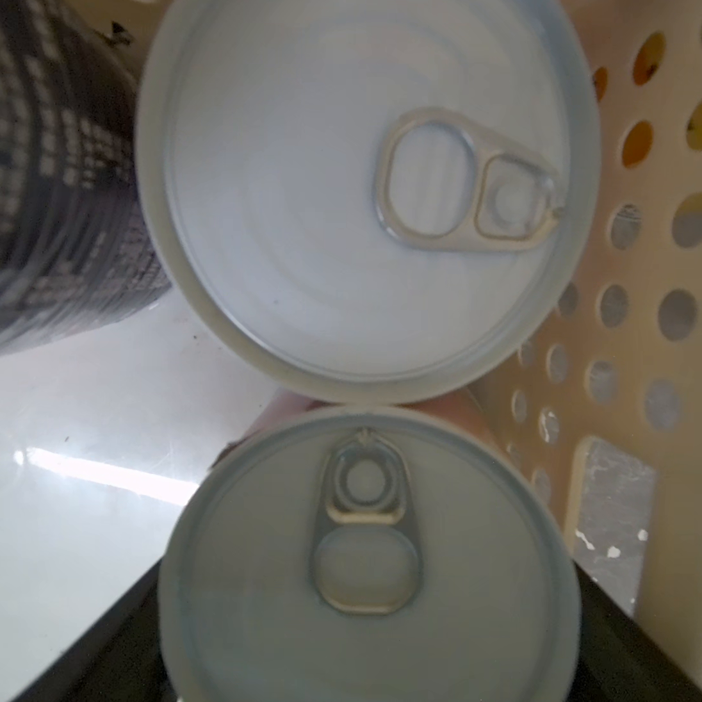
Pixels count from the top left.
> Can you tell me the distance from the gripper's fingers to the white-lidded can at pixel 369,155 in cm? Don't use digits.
Eight centimetres.
